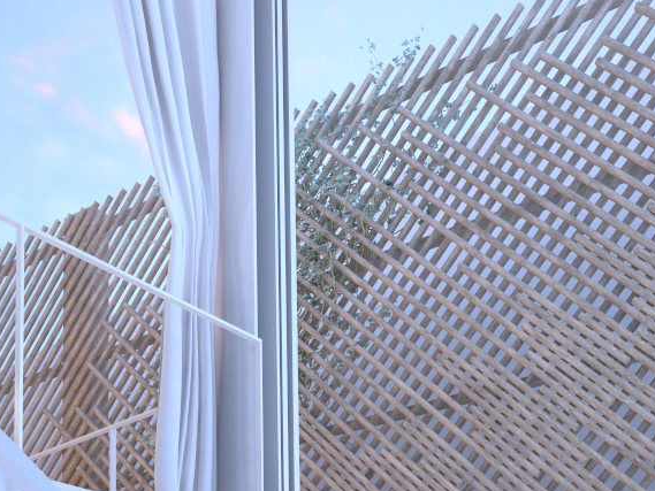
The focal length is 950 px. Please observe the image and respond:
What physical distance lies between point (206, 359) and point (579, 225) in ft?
7.31

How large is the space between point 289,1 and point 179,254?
0.88 meters

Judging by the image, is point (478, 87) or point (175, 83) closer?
point (175, 83)

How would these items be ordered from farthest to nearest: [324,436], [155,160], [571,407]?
1. [324,436]
2. [571,407]
3. [155,160]

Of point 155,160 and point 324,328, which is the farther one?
point 324,328

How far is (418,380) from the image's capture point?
4499 mm

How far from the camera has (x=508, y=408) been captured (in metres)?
4.10

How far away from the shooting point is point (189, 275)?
2.65 metres

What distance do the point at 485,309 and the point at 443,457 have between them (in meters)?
0.65

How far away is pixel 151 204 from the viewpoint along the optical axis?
6047 mm

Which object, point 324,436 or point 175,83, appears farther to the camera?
point 324,436

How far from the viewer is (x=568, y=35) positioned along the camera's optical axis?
15.8ft

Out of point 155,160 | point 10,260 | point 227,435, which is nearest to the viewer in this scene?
point 227,435

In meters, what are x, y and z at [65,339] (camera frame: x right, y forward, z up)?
(-1.56, 6.10, -0.53)

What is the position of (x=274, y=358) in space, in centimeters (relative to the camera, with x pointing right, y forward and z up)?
(-14, 262, -27)

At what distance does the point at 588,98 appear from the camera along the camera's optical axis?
6.07 m

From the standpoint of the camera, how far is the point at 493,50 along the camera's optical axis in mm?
5015

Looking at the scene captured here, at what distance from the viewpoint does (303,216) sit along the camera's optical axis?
5.21m

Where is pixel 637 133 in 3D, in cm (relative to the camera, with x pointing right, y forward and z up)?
(124, 432, 42)

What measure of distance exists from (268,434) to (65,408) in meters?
3.63

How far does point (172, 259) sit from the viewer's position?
2.60 metres

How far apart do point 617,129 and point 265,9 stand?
192cm

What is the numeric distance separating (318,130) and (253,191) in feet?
8.68
